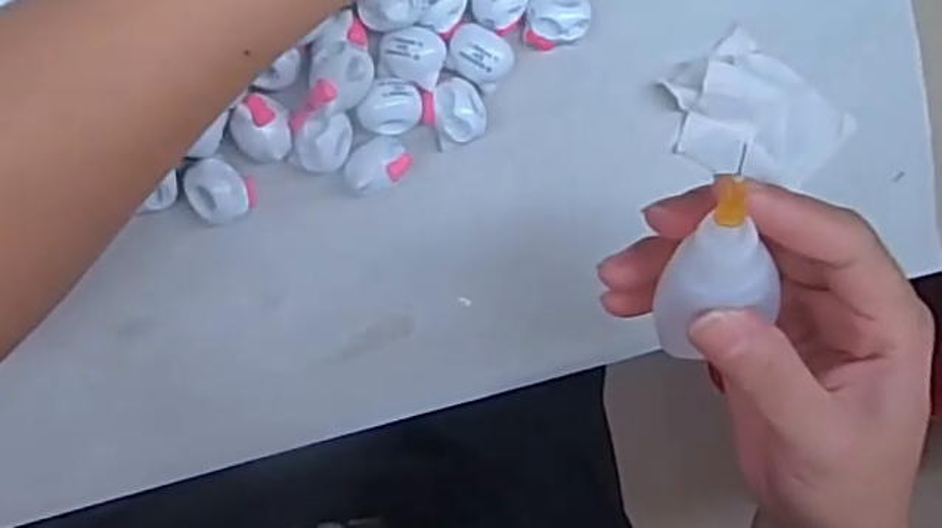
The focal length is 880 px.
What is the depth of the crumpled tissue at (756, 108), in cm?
37.1
